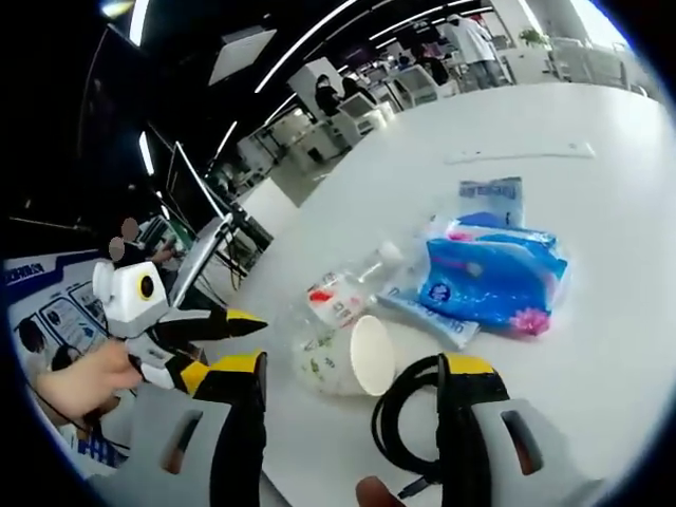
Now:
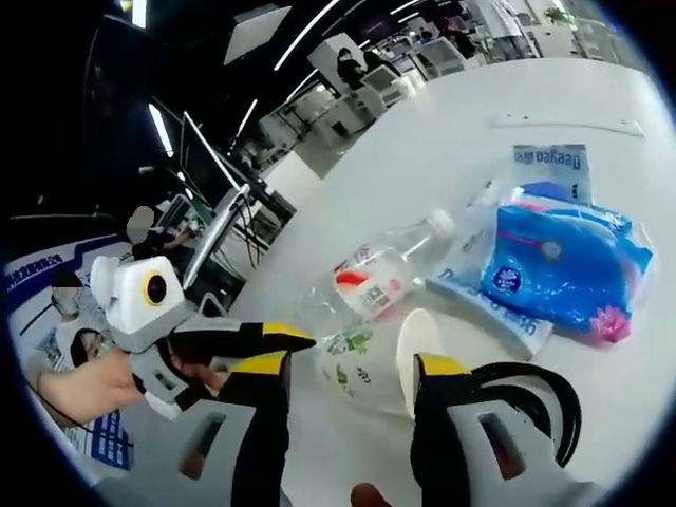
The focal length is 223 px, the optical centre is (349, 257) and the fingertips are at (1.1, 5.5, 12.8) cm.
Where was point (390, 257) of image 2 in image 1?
[350, 280]
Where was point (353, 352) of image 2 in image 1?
[322, 348]
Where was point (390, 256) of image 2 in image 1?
[349, 279]
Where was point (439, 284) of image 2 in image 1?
[386, 299]
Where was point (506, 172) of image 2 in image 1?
[451, 206]
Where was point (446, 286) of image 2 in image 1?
[391, 300]
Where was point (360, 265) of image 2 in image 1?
[327, 286]
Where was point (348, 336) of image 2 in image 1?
[319, 339]
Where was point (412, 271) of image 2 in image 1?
[368, 290]
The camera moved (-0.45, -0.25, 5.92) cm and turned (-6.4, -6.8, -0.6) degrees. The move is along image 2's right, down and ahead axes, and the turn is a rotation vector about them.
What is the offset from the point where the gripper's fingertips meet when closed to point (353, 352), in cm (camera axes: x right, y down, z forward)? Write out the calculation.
In image 1: (322, 348)
Lens distortion: small
With the camera's turn undone = (322, 348) rotated by (6.4, 6.8, 0.6) degrees = (348, 319)
Parallax in y = 319 - 352 = -33 px
Pixels from centre = 319 - 257 = 62 px
Depth = (focal length × move down - pixels from centre × move ahead) / parallax = (223 × (-0.25) - 62 × 5.92) / (-33) = (-55.75 - 367.04) / (-33) = -422.79 / (-33) = 12.8 cm
Right of the camera ≈ 0.3 cm
Down from the camera ≈ 5.8 cm
From the fingertips = (right, down, depth) - fingertips = (0.3, 5.8, 12.8) - (1.1, 5.5, 12.8) = (-0.8, 0.3, 0.0) cm
Between the fingers? yes
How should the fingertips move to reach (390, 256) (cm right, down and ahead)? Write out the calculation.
In image 1: (349, 279)
Lens distortion: small
With the camera's turn undone = (349, 279) rotated by (6.4, 6.8, 0.6) degrees = (375, 254)
Parallax in x = 375 - 390 = -15 px
Pixels from centre = 375 - 349 = 26 px
Depth = (focal length × move right - pixels from centre × move ahead) / parallax = (223 × (-0.45) - 26 × 5.92) / (-15) = (-100.35 - 153.92) / (-15) = -254.27 / (-15) = 17.0 cm
Right of the camera = (x - centre x) × depth / focal length = (390 - 349) × 17.0 / 223 = 3.1 cm
Down from the camera = (y - centre y) × depth / focal length = (256 - 257) × 17.0 / 223 = -0.1 cm
From the fingertips = (right, down, depth) - fingertips = (3.1, -0.1, 17.0) - (1.1, 5.5, 12.8) = (2.0, -5.6, 4.2) cm
Between the fingers? no
